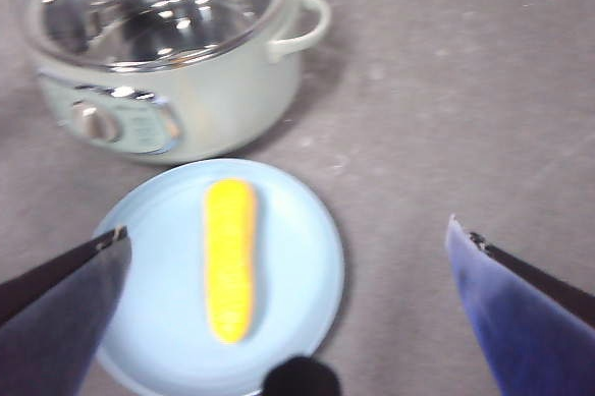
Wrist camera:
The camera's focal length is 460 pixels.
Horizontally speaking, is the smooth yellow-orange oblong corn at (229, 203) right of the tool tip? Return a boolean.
false
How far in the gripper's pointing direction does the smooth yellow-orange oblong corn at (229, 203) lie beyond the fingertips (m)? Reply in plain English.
Looks like 0.213 meters.
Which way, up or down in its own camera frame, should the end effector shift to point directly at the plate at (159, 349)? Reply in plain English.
It has to go down to point at the plate at (159, 349).
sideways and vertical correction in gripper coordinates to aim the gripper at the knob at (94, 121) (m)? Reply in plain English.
The sideways and vertical offset from the gripper's axis to the knob at (94, 121) is 0.154 meters to the left and 0.037 meters down.
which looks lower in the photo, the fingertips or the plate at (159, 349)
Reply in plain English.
In the photo, the plate at (159, 349) appears lower than the fingertips.
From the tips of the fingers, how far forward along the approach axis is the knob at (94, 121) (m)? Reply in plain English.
About 0.227 meters.
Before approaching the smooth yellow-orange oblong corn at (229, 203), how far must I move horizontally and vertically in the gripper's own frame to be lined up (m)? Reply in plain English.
Aligning the claw with the smooth yellow-orange oblong corn at (229, 203) in gripper coordinates takes 0.051 meters to the left and 0.101 meters down.
